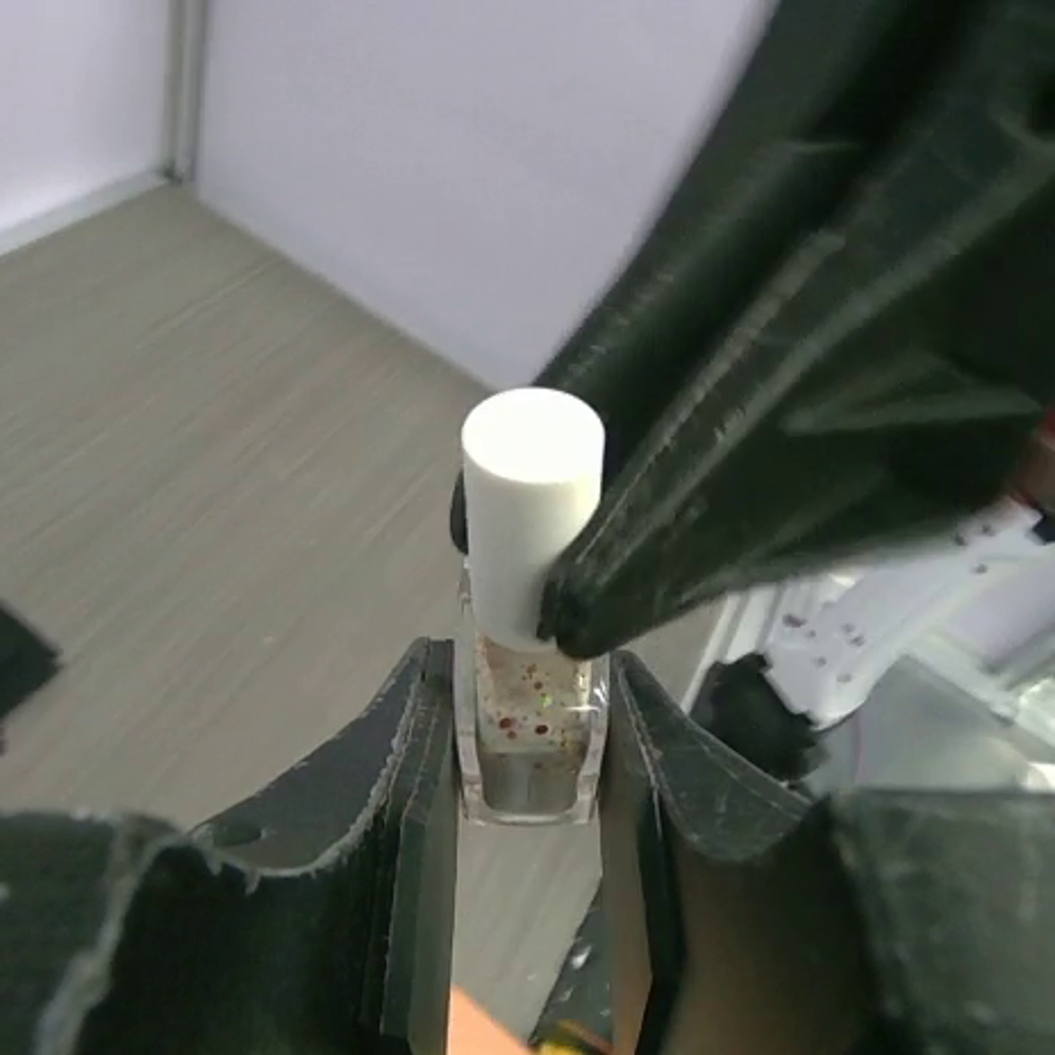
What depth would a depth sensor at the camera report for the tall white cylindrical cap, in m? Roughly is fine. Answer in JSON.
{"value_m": 0.10}

